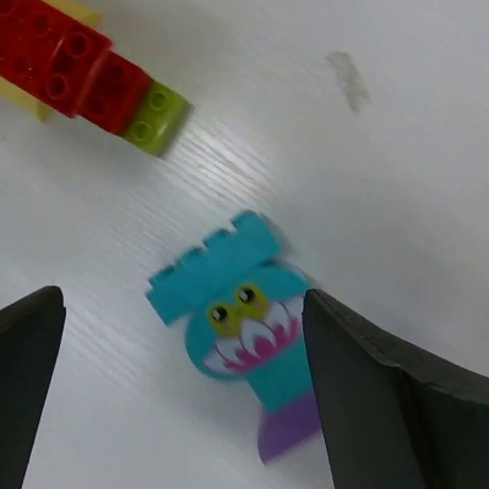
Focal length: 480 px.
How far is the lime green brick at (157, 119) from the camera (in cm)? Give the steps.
True size ≈ 3.0 cm
Edges: (141, 148), (174, 92)
Size in the image = √((174 − 141)² + (148 − 92)²) = 65 px
Distance from the camera = focal length × true size / size in the image = 480 × 3.0 / 65 = 22.2 cm
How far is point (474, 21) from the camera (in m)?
0.218
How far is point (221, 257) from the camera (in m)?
0.214
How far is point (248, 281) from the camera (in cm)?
21.2
